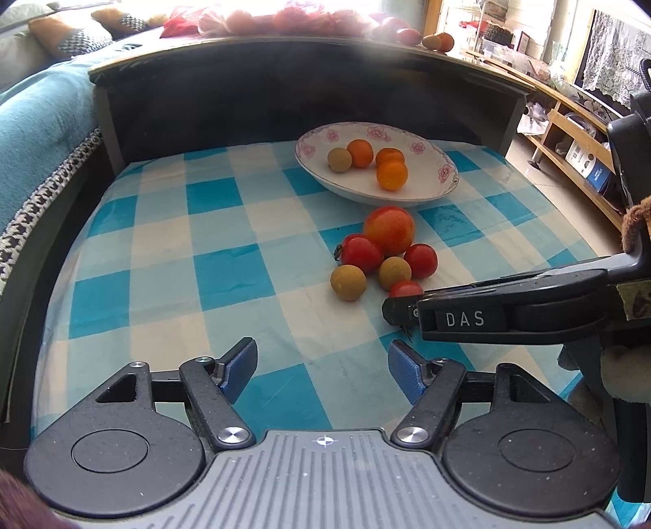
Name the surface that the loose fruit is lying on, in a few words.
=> A checked cloth or table covering
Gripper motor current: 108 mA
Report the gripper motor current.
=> The gripper motor current is 108 mA.
Tell me whether the blue-and-white checked cloth at (228, 269) is closer to the camera than the point at (434, 55). (Y/N)
=> Y
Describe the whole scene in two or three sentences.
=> A room is seen from a low viewpoint, with black gripper jaws at the bottom and another black arm-like device labelled DAS reaching in from the right. In the middle, a group of red and brownish round fruits or tomatoes sits near a patterned dish holding a few more round fruits. A bed or sofa with cushions is on the left, and wooden shelving stands in the background on the right.
how far behind the point at (285, 90), depth-wise, is the spot at pixel (537, 117) (mm)?
=> 746 mm
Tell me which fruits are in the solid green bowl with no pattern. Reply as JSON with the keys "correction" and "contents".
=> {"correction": "The dish isn't solid green; it is white with a pink or red pattern.", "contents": "small round orange fruits and one brownish round fruit"}
